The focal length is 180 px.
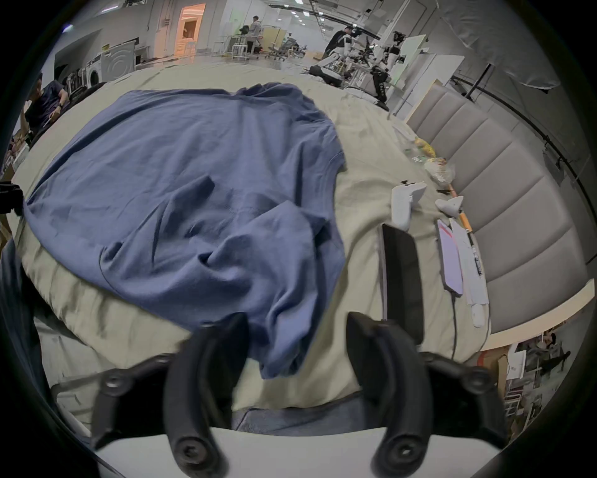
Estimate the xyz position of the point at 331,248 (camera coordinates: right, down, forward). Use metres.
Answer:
(0.033, 0.009, 0.180)

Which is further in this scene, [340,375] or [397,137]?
[397,137]

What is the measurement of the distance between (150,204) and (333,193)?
230mm

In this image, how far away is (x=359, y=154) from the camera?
32.4 cm

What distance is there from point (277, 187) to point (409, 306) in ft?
0.720

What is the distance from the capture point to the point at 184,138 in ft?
0.670

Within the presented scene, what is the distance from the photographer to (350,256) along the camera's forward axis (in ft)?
0.635

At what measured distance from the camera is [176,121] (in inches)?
8.62

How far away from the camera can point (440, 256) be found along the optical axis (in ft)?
0.853

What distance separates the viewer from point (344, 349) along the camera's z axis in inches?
5.63

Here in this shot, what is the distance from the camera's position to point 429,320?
0.189 metres

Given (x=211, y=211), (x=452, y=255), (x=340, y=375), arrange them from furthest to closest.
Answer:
1. (x=452, y=255)
2. (x=211, y=211)
3. (x=340, y=375)

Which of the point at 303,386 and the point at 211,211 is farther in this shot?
the point at 211,211

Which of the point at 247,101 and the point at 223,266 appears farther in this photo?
the point at 247,101

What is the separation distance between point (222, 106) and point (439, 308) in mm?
542

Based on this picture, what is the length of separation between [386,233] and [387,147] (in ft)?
1.090

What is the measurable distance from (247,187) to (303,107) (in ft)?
0.970

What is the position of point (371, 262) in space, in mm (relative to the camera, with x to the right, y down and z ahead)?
(87, 27, 199)

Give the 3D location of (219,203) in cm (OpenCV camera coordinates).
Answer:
(-8.5, -3.8, 17.4)

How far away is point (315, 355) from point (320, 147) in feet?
0.941

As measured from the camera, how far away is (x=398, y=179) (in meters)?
0.330

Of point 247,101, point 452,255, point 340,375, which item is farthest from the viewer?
point 247,101

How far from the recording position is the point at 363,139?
1.230 ft
